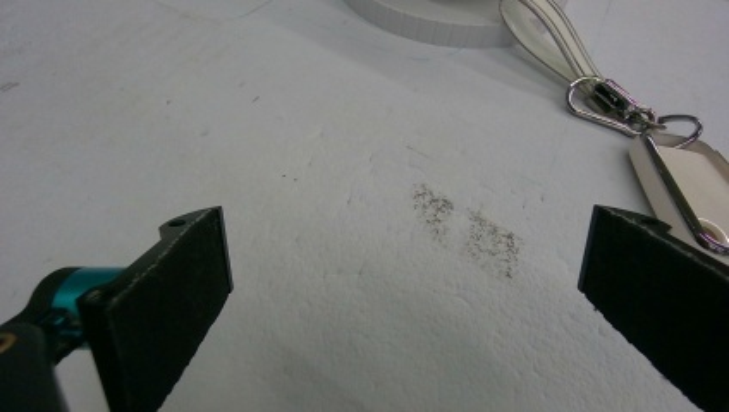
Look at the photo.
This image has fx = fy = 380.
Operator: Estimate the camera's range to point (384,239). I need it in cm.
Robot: Roughly 15.3 centimeters.
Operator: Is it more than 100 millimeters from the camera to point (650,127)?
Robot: Yes.
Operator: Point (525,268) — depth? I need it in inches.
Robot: Approximately 5.8 inches.
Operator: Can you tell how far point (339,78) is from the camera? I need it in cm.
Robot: 20.8 centimeters.
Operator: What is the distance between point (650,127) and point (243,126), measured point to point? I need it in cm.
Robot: approx 20.3 centimeters
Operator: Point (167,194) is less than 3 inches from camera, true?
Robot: No.
